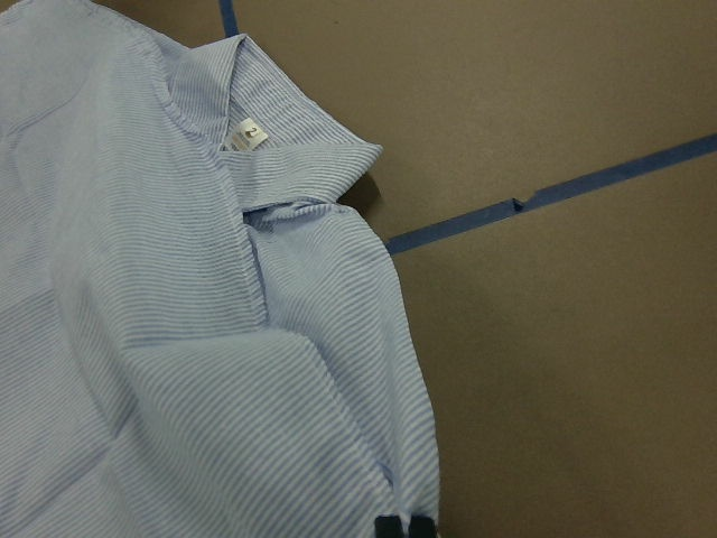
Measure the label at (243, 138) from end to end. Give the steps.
True span: about 2.2 cm
Opposite edges: (231, 149), (258, 126)
Span in pixels = sqrt((258 - 231)^2 + (149 - 126)^2) = 35 px
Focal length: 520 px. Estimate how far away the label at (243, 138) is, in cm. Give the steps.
Depth = focal length * true span / span in pixels = 520 * 2.2 / 35 = 32.7 cm
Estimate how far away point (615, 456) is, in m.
0.207
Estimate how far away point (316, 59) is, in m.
0.348
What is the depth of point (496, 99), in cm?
30.4
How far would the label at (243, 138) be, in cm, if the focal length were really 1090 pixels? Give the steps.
Depth = focal length * true span / span in pixels = 1090 * 2.2 / 35 = 68.5 cm
